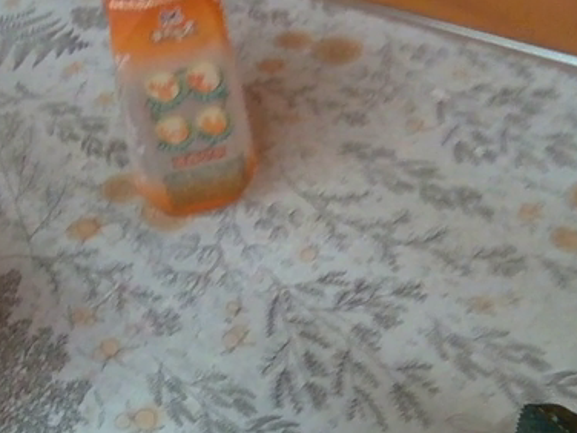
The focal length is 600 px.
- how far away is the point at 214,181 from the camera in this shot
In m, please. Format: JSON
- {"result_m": 0.345}
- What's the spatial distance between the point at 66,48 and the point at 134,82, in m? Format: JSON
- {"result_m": 0.274}
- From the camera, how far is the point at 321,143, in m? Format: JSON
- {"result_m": 0.417}
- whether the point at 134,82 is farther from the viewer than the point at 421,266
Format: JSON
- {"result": false}
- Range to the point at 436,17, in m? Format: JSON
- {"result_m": 0.544}
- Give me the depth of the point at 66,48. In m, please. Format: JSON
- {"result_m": 0.513}
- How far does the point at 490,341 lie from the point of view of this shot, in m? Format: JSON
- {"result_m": 0.312}
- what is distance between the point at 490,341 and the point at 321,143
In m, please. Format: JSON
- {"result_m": 0.173}
